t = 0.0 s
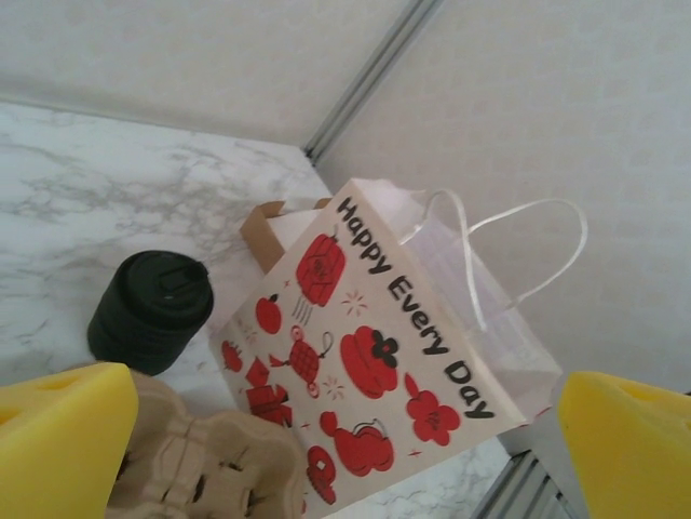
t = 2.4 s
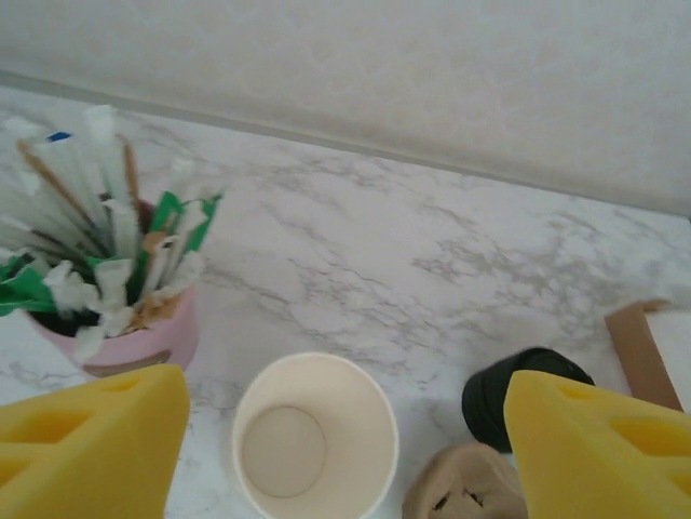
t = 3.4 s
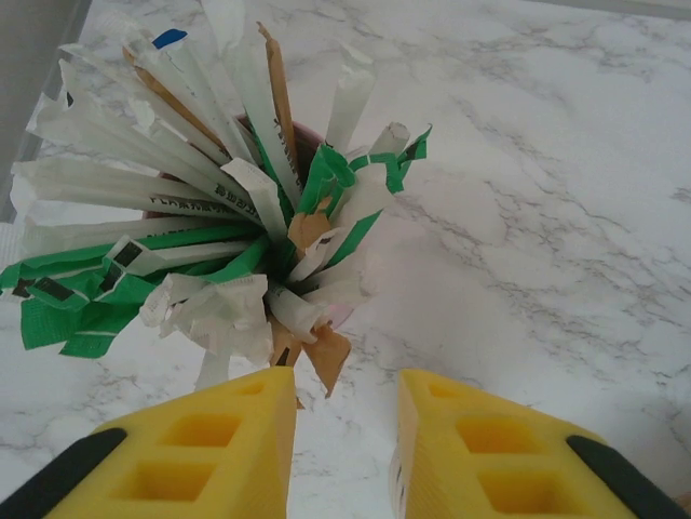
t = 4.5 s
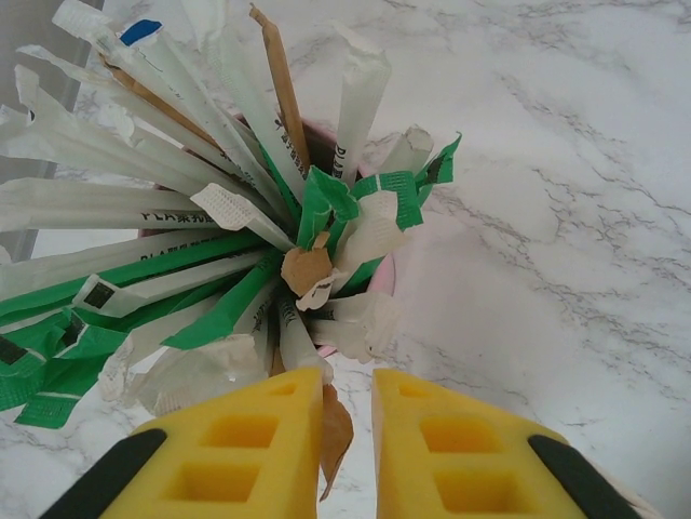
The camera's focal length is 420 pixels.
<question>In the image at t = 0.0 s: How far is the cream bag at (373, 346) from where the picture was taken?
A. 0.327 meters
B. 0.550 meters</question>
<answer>A</answer>
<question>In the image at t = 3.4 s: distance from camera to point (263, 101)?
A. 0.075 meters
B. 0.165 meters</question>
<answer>B</answer>
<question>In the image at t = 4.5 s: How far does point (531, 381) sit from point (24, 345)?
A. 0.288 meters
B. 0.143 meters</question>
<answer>A</answer>
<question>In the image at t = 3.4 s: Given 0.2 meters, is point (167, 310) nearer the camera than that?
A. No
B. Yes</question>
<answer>B</answer>
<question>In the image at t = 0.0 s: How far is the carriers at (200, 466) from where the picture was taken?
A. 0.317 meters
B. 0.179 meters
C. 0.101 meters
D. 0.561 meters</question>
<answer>A</answer>
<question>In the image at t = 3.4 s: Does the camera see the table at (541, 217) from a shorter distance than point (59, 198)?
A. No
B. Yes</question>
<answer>A</answer>
